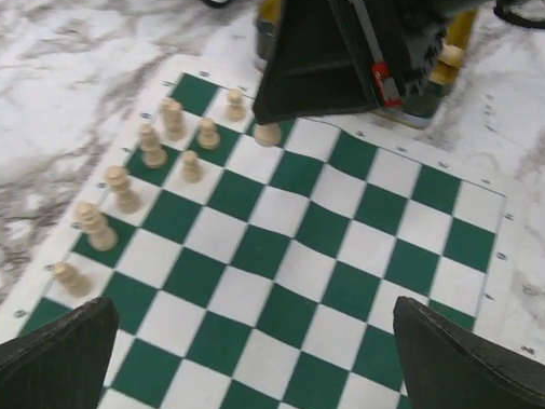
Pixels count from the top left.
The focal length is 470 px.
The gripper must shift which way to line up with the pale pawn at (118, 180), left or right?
Left.
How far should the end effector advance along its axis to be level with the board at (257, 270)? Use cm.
12.9 cm.
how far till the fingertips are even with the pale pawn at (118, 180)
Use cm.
16.0 cm.
